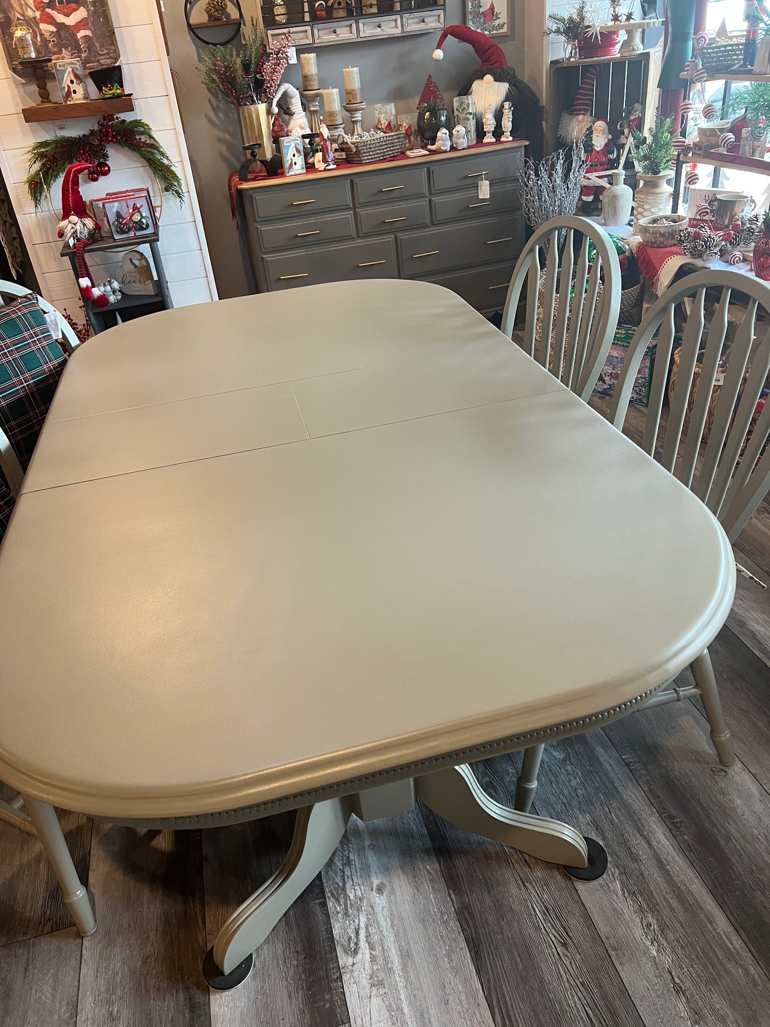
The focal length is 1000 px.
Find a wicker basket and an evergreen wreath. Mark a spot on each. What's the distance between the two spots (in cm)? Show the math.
Wicker basket: at (375, 147), depth ~ 474.9 cm
Evergreen wreath: at (97, 155), depth ~ 441.2 cm
Offset in the image plane ~ 123.0 cm
Depth offset = 474.9 - 441.2 = 33.7 cm
Straight-line distance = sqrt(offset in the image plane**2 + depth offset**2) = sqrt(123.0**2 + 33.7**2) = 127.5 cm
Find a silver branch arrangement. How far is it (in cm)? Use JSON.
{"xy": [551, 185], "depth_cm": 479.3}
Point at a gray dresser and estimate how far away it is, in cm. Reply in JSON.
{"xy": [392, 224], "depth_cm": 490.4}
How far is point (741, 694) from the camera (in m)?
2.948
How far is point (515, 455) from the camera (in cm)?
255.5
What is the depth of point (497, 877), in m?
2.639
